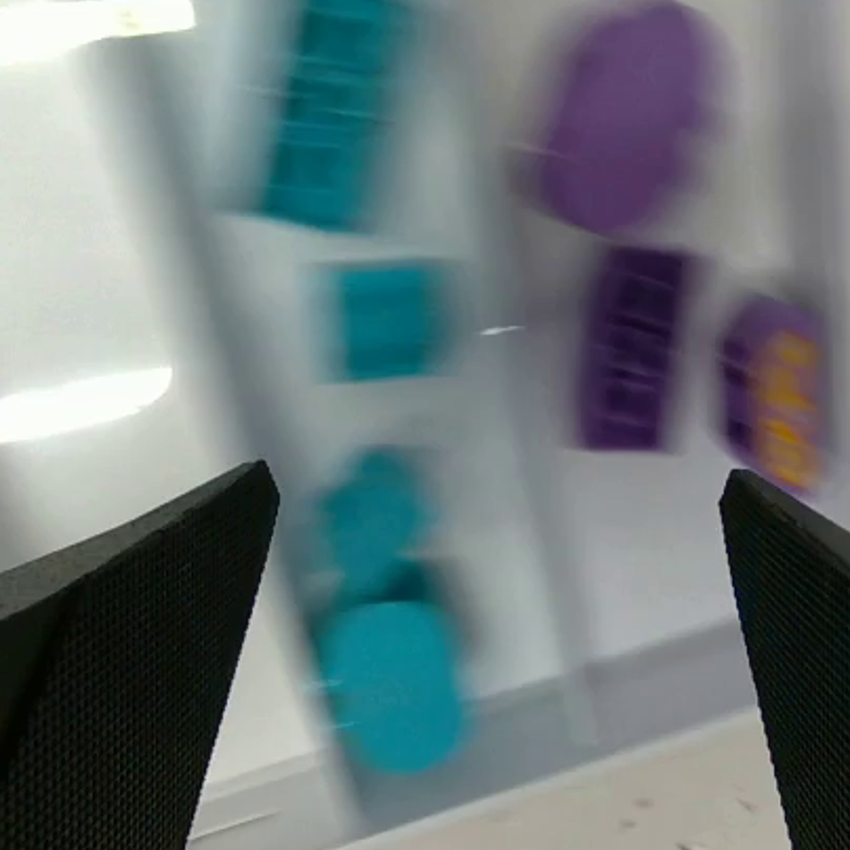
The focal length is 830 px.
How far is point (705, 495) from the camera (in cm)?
29.5
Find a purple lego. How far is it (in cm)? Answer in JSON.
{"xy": [636, 97], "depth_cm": 21.6}
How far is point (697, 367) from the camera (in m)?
0.28
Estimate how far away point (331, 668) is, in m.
0.24
